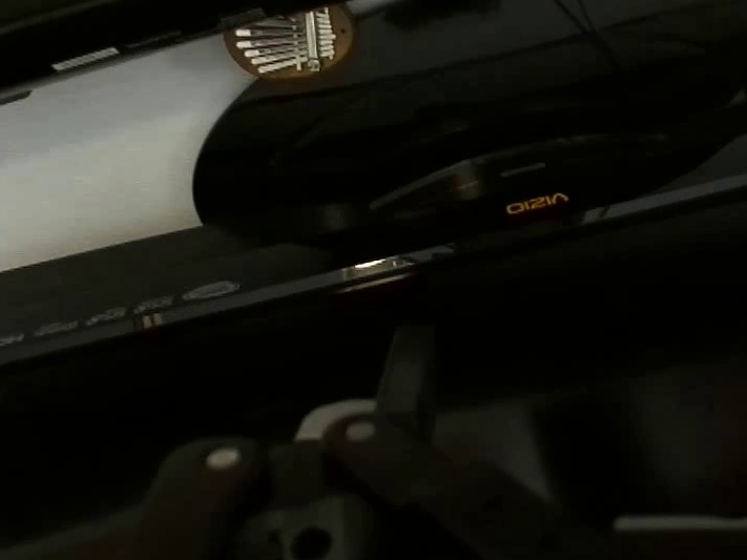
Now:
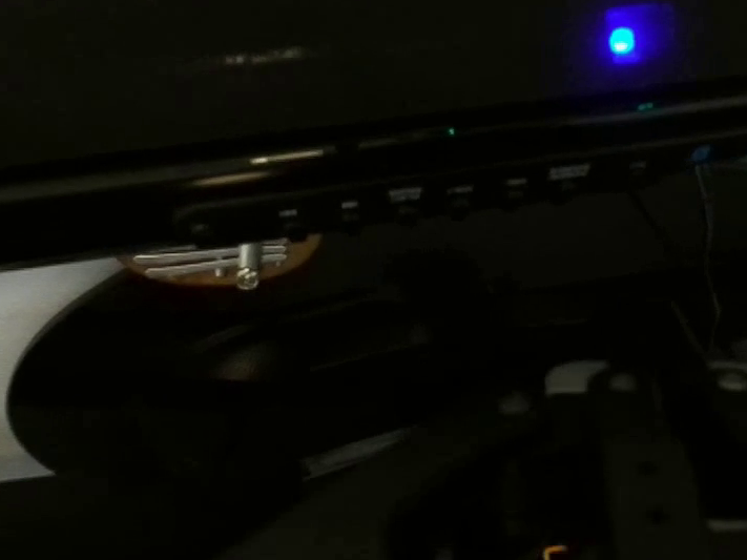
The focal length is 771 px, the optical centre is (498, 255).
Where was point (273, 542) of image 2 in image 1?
on the gripper
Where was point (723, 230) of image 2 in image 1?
[626, 19]
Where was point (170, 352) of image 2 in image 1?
[281, 142]
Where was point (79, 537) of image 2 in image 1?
[241, 241]
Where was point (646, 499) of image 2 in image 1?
on the gripper
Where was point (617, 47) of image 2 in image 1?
out of view
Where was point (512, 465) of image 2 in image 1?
on the gripper
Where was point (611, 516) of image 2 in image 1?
on the gripper
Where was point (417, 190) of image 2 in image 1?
out of view
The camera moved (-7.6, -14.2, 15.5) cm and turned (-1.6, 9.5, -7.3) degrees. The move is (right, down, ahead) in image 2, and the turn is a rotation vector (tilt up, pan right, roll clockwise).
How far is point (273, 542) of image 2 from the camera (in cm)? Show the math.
Same point in image 1: it moves with the camera, so can't triangulate
Depth by eye ≈ 9.1 cm
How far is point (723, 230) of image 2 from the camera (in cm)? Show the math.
Same point in image 1: (626, 19)
Lens distortion: small
Without the rotation = (626, 19) rotated by (1.6, -9.5, 7.3) degrees = (528, 9)
Shift in y = 9 − 230 = -221 px
Pixels from centre = 9 − 255 = -246 px
Depth = (focal length × move down − pixels from centre × move ahead) ÷ shift = (771 × (-14.2) − (-246) × 15.5) ÷ (-221) = (-10948.2 − (-3813)) ÷ (-221) = -7135.2 ÷ (-221) = 32.3 cm
